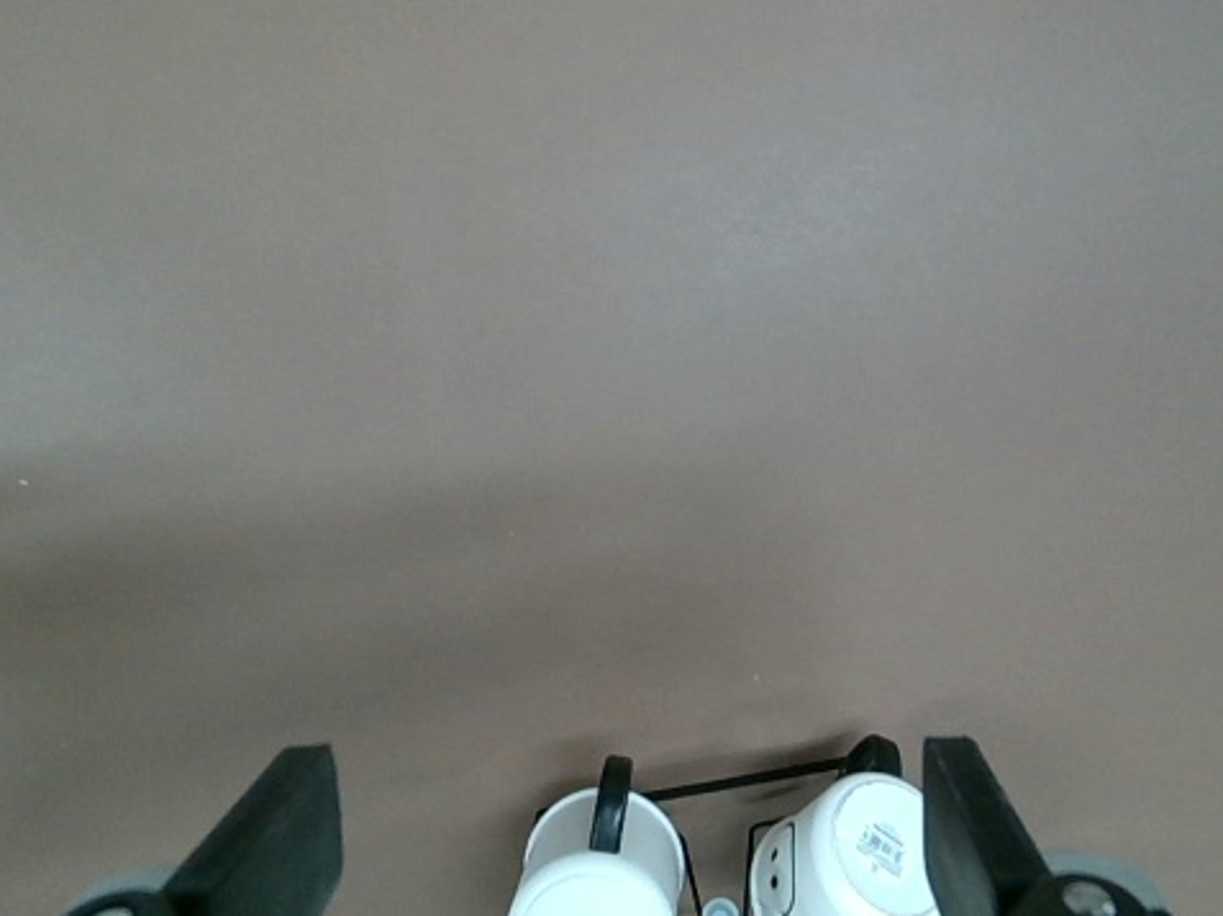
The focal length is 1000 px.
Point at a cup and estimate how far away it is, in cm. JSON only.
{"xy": [603, 865], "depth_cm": 51.6}
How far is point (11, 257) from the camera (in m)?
0.608
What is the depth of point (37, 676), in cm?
63.1
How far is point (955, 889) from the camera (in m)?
0.130
